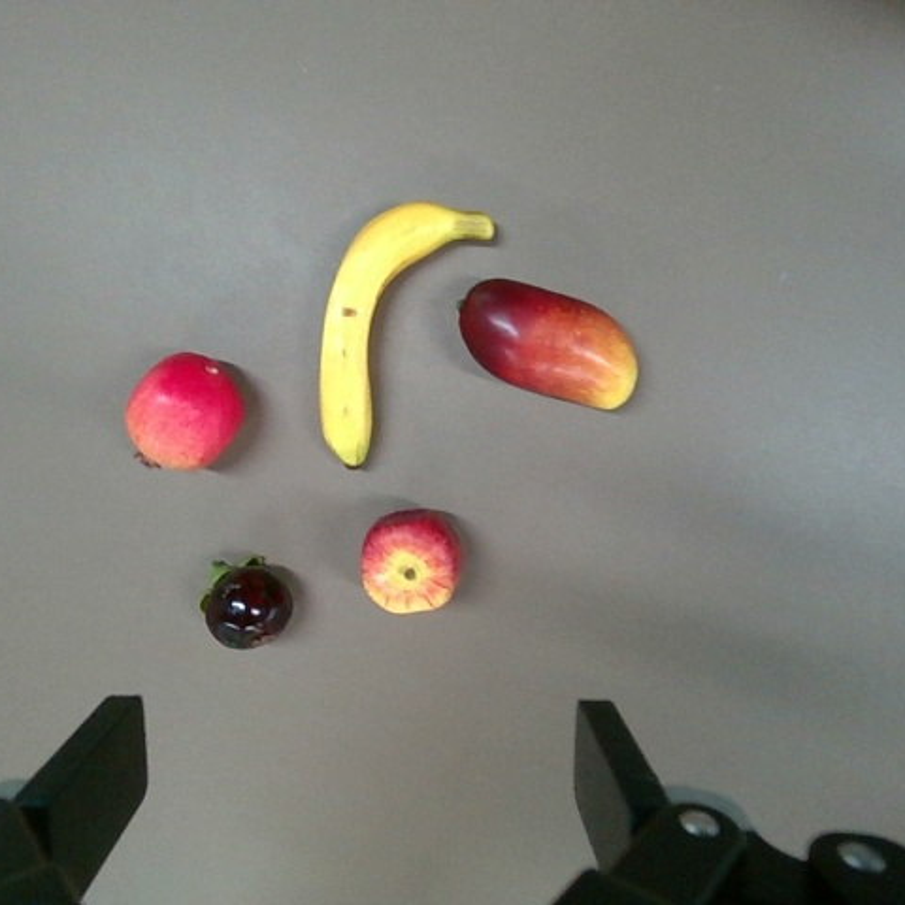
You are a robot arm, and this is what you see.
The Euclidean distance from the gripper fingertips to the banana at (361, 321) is 35.2 cm.
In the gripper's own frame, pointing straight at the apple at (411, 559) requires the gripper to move down.
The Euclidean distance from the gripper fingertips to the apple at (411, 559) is 30.6 cm.
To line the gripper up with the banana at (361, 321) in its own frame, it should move 2.0 cm to the left and 12.5 cm up.
